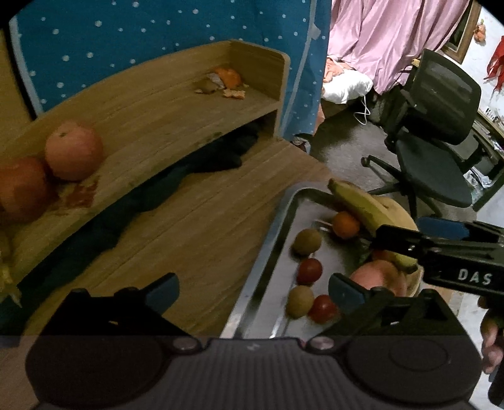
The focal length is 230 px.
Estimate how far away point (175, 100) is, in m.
0.283
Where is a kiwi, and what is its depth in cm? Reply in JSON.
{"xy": [308, 239], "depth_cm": 23.6}
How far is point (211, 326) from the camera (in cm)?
20.3
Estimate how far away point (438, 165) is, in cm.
90.1
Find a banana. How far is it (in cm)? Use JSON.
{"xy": [364, 207], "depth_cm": 23.1}
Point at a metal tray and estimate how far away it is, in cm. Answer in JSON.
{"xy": [307, 205], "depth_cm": 28.5}
